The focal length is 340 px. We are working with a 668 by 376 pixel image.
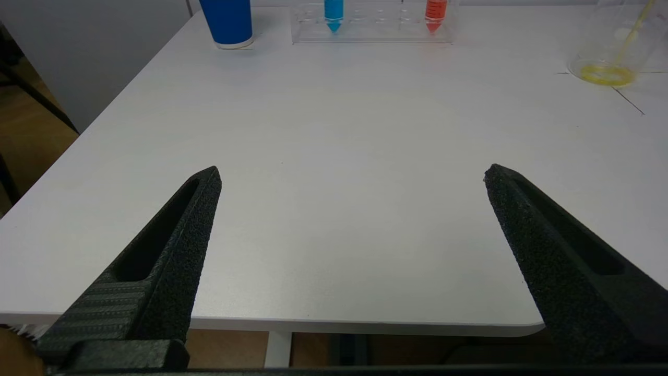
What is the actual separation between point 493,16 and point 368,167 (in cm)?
45.7

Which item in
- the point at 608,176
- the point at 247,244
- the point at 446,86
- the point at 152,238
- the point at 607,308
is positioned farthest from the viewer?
the point at 446,86

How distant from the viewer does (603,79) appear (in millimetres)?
405

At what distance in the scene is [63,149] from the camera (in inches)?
61.11

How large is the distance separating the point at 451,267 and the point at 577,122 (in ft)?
0.804

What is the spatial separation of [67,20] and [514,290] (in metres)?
0.940

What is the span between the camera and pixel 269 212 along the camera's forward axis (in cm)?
27.6

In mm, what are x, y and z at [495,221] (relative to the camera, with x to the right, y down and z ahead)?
(130, 28, 263)

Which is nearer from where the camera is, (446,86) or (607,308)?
(607,308)

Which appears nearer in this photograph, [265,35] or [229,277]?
[229,277]

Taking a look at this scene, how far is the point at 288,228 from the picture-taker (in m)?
0.264

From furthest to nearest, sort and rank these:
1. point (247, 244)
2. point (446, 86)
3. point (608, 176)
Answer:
point (446, 86) > point (608, 176) > point (247, 244)

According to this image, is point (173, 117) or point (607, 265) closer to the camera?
point (607, 265)

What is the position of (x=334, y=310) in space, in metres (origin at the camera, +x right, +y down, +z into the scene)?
(0.003, 0.081, 0.218)

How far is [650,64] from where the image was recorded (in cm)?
43.3

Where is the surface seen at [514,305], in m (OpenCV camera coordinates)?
(0.119, 0.078, 0.216)

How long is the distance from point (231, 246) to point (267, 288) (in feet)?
0.152

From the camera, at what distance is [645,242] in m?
0.246

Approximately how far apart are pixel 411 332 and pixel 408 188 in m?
0.119

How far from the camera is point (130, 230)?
10.51 inches

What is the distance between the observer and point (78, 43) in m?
0.752

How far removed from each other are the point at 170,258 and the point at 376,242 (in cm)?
18.9

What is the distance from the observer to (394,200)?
0.924 ft
